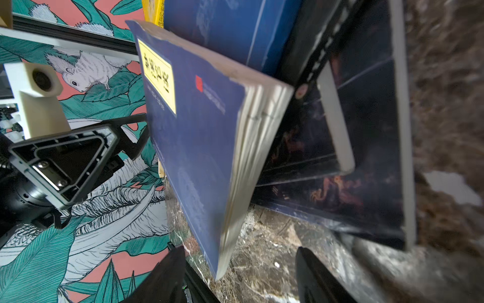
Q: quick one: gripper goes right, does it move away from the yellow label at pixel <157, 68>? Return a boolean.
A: true
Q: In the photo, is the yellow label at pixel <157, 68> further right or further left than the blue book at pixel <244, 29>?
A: left
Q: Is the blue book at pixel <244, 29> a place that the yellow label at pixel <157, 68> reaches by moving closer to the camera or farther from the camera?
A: closer
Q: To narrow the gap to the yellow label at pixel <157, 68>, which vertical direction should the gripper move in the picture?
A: up
